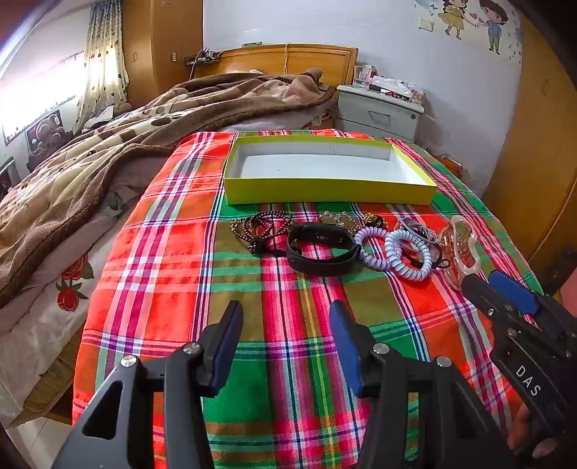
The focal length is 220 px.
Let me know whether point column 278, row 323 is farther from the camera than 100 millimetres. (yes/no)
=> yes
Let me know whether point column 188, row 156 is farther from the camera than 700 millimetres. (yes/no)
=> no
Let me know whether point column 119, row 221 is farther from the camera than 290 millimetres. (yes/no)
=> yes
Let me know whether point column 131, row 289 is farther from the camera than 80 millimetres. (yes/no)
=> yes
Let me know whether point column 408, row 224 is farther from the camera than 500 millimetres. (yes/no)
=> no
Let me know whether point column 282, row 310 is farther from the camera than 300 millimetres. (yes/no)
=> no
